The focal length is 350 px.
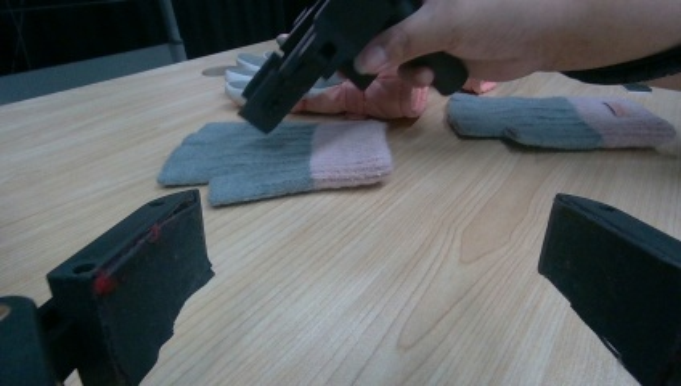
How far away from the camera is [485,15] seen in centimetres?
19.9

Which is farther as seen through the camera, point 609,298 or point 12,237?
point 12,237

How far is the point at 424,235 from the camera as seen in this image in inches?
7.50

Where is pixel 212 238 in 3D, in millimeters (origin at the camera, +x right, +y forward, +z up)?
(-70, 192, -25)

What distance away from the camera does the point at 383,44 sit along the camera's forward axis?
0.694 ft

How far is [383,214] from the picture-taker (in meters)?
0.21

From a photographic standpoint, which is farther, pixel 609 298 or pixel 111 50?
pixel 111 50

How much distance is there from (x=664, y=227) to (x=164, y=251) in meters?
0.25

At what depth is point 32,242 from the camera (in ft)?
0.63

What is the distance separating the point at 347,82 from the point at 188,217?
0.24 metres

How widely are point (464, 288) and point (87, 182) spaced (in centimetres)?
25.4

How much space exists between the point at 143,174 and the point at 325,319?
0.18 m

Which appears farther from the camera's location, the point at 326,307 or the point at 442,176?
the point at 442,176

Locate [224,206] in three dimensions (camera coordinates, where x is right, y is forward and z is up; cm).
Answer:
(-7.2, 21.6, -0.8)

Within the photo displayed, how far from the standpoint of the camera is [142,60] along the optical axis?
4.886 ft

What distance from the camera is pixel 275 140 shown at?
10.51 inches

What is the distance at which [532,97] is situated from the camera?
361 millimetres
